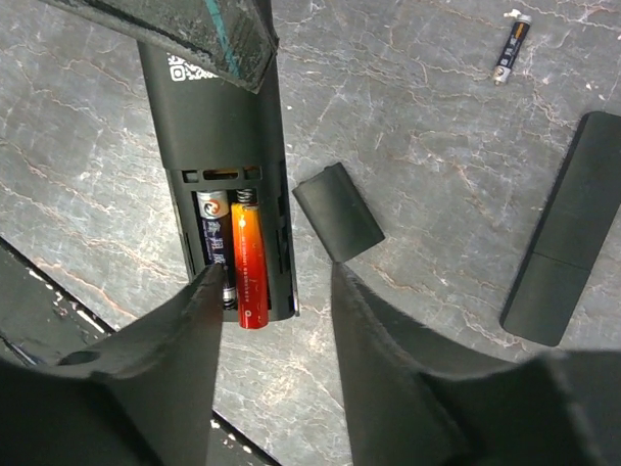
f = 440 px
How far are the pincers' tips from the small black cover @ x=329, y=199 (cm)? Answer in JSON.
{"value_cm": 16.2}
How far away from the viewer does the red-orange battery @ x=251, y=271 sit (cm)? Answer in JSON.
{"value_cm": 14.8}
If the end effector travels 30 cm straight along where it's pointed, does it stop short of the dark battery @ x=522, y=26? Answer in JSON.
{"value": false}
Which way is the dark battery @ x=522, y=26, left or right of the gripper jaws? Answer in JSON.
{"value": "right"}
